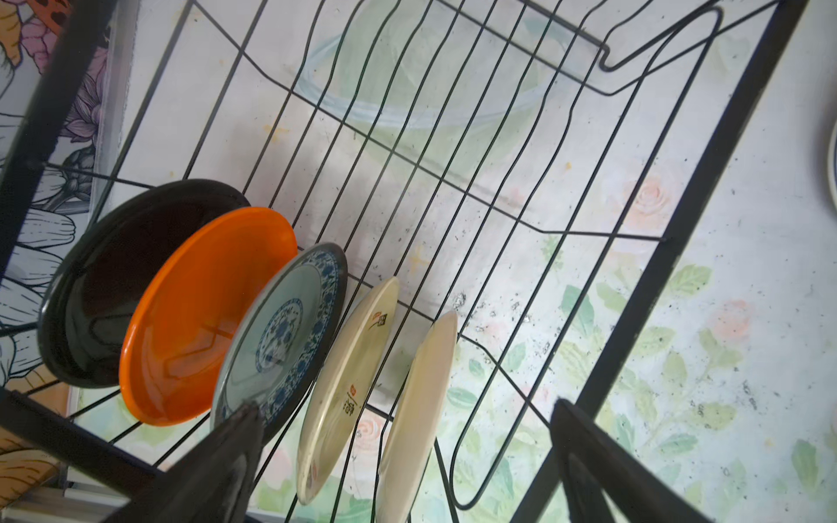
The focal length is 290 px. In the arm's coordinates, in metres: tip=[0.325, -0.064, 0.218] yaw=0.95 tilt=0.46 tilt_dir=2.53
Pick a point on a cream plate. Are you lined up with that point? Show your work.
Cream plate: pixel (358, 334)
Spot straight below the gripper: (405, 306)
Gap right in the image ≈ -0.028 m
Gap up in the image ≈ 0.006 m (measured in the arm's xy plane; from this camera angle, the point appears below the landing spot)
Image right, in the arm's axes = (cos(yaw), sin(yaw)) = (cos(0.95), sin(0.95)) = (0.582, 0.813)
Image up, in the arm's axes = (-sin(yaw), cos(yaw)) = (-0.813, 0.582)
Move = gap right × image right + gap up × image up = -0.028 × (0.582, 0.813) + 0.006 × (-0.813, 0.582) = (-0.021, -0.019) m
New position = tip + move = (0.325, -0.064) + (-0.021, -0.019) = (0.304, -0.083) m
Distance to move = √((-0.021)² + (-0.019)²) = 0.028 m
Lined up (within 0.02 m)? 0.028 ≥ 0.02, so no
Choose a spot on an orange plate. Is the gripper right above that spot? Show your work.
Orange plate: pixel (199, 297)
Spot straight below the gripper: (405, 306)
Gap right in the image ≈ -0.133 m
Gap up in the image ≈ 0.025 m
Image right, in the arm's axes = (cos(yaw), sin(yaw)) = (cos(0.95), sin(0.95)) = (0.582, 0.813)
Image up, in the arm's axes = (-sin(yaw), cos(yaw)) = (-0.813, 0.582)
Move = gap right × image right + gap up × image up = -0.133 × (0.582, 0.813) + 0.025 × (-0.813, 0.582) = (-0.098, -0.094) m
New position = tip + move = (0.325, -0.064) + (-0.098, -0.094) = (0.227, -0.158) m
Distance to move = √((-0.098)² + (-0.094)²) = 0.136 m
Lined up (within 0.02 m)? 0.136 ≥ 0.02, so no
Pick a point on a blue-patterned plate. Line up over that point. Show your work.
Blue-patterned plate: pixel (283, 338)
Spot straight below the gripper: (405, 306)
Gap right in the image ≈ -0.088 m
Gap up in the image ≈ -0.006 m
Image right, in the arm's axes = (cos(yaw), sin(yaw)) = (cos(0.95), sin(0.95)) = (0.582, 0.813)
Image up, in the arm's axes = (-sin(yaw), cos(yaw)) = (-0.813, 0.582)
Move = gap right × image right + gap up × image up = -0.088 × (0.582, 0.813) + (-0.006) × (-0.813, 0.582) = (-0.046, -0.075) m
New position = tip + move = (0.325, -0.064) + (-0.046, -0.075) = (0.279, -0.139) m
Distance to move = √((-0.046)² + (-0.075)²) = 0.088 m
Lined up already (within 0.02 m)? 0.088 ≥ 0.02, so no
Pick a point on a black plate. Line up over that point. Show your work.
Black plate: pixel (106, 273)
Spot straight below the gripper: (405, 306)
Gap right in the image ≈ -0.172 m
Gap up in the image ≈ 0.041 m
Image right, in the arm's axes = (cos(yaw), sin(yaw)) = (cos(0.95), sin(0.95)) = (0.582, 0.813)
Image up, in the arm's axes = (-sin(yaw), cos(yaw)) = (-0.813, 0.582)
Move = gap right × image right + gap up × image up = -0.172 × (0.582, 0.813) + 0.041 × (-0.813, 0.582) = (-0.133, -0.116) m
New position = tip + move = (0.325, -0.064) + (-0.133, -0.116) = (0.192, -0.180) m
Distance to move = √((-0.133)² + (-0.116)²) = 0.176 m
Lined up already (within 0.02 m)? 0.176 ≥ 0.02, so no
